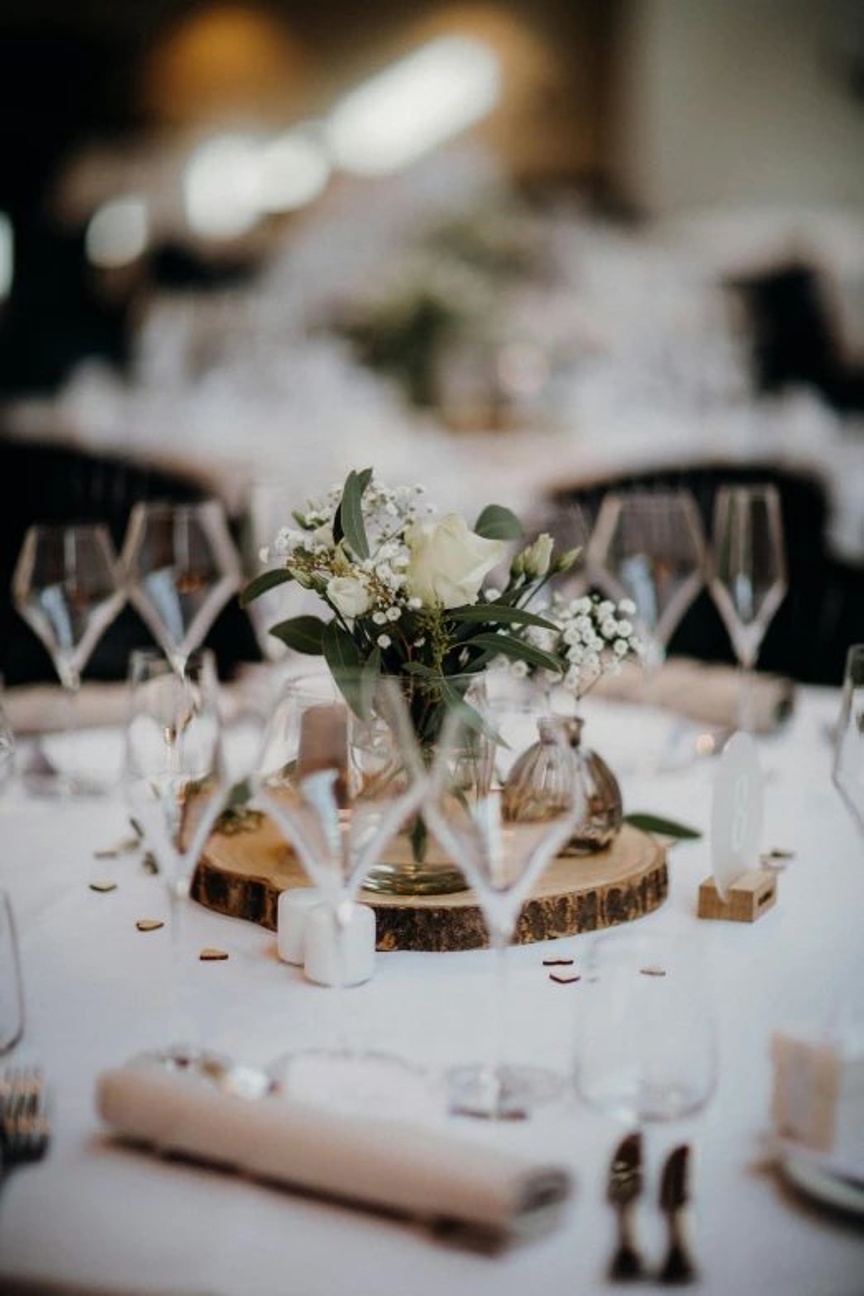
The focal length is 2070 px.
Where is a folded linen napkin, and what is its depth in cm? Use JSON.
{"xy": [340, 1157], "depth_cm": 97.8}
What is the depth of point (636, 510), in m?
1.79
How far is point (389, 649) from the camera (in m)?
1.35
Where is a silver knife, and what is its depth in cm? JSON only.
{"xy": [624, 1209], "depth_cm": 98.7}
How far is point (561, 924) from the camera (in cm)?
132.4
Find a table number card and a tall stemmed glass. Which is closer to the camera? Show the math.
Table number card: pixel (737, 840), depth ≈ 136.4 cm
Tall stemmed glass: pixel (500, 879), depth ≈ 108.5 cm
Depths: 108.5 < 136.4
Answer: tall stemmed glass
